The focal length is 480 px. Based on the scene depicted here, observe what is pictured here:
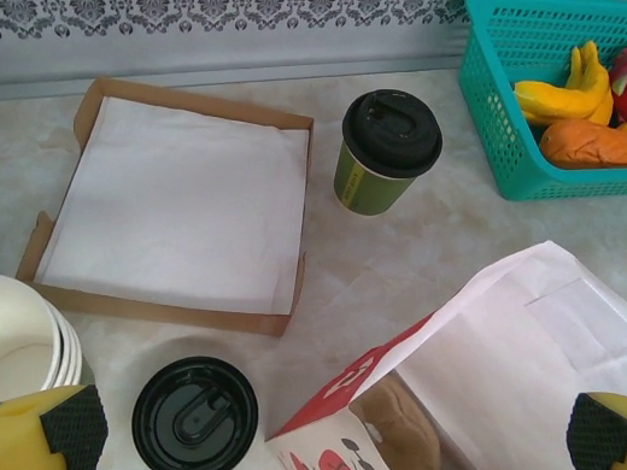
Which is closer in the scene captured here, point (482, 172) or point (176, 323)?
point (176, 323)

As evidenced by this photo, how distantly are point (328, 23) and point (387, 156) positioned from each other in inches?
10.09

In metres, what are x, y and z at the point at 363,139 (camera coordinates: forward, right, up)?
(0.392, 0.042, 0.079)

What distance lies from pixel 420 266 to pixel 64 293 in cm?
32.1

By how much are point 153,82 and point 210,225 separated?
21.9 cm

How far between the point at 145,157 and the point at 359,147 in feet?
0.654

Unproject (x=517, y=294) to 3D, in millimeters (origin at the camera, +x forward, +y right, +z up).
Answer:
(212, 93, -27)

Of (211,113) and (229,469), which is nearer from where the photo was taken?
(229,469)

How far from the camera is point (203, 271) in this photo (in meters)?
0.403

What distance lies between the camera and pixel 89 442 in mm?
92

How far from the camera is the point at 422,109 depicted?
1.350ft

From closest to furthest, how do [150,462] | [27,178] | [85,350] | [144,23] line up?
[150,462]
[85,350]
[27,178]
[144,23]

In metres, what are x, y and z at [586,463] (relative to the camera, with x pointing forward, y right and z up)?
(0.087, 0.052, -0.044)

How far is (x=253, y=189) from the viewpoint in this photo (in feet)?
1.469

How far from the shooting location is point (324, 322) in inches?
17.26

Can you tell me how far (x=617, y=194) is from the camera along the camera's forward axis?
56.7cm

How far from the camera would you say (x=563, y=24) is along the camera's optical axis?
58.8 centimetres

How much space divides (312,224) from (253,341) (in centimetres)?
13.2

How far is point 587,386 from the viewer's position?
0.689 feet

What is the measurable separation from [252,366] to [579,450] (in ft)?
1.127

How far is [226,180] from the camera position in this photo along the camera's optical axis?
447 mm

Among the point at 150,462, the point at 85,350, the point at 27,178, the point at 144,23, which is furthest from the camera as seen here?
the point at 144,23

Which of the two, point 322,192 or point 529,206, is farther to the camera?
point 529,206
